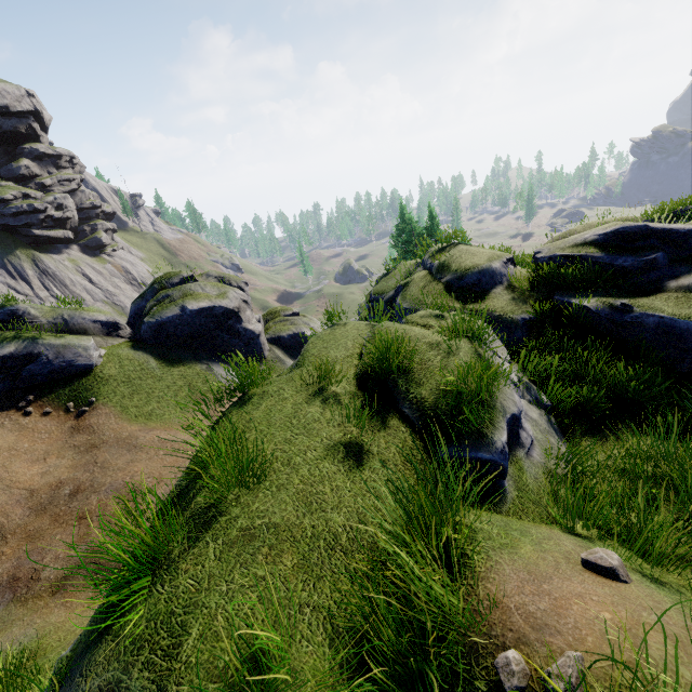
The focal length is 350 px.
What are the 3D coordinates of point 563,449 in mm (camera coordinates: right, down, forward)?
(3845, 1822, 6105)

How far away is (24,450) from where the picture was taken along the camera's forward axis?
11.4 meters

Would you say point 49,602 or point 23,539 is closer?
point 49,602

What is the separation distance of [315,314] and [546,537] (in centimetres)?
7334

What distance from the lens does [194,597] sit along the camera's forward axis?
2.69 meters

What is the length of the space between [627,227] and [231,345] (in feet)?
55.8

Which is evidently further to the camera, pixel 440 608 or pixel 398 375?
pixel 398 375

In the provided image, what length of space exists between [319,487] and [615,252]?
901cm

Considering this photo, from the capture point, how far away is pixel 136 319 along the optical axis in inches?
716

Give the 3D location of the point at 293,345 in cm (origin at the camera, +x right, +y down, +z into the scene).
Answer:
(-340, -4, 2244)

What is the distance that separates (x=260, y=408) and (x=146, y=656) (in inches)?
123

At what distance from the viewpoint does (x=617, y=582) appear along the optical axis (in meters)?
2.70

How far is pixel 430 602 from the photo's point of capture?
8.54 ft

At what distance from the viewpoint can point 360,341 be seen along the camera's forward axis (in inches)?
291

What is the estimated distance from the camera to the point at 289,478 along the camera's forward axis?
12.4 feet

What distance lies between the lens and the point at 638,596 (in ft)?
8.32

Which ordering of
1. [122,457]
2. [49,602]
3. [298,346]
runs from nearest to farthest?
[49,602]
[122,457]
[298,346]

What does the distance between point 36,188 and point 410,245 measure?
52486 mm

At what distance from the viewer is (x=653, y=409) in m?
6.32

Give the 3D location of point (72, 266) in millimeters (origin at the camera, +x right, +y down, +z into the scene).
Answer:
(-38861, -11312, 49250)

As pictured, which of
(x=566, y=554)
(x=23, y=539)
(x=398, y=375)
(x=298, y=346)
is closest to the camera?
(x=566, y=554)

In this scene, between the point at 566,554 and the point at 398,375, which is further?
the point at 398,375

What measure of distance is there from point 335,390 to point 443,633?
3.43 m
